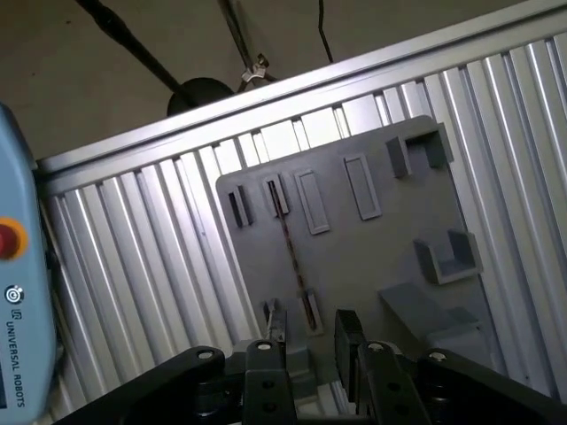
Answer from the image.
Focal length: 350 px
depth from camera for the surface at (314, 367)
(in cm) 33.2 cm
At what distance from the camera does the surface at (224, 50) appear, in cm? 107.7 cm
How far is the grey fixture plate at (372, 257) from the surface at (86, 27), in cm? 122.3 cm
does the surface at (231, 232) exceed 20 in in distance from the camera no
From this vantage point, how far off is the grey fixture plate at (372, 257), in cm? 32.1 cm
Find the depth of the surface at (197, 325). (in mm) 338 mm
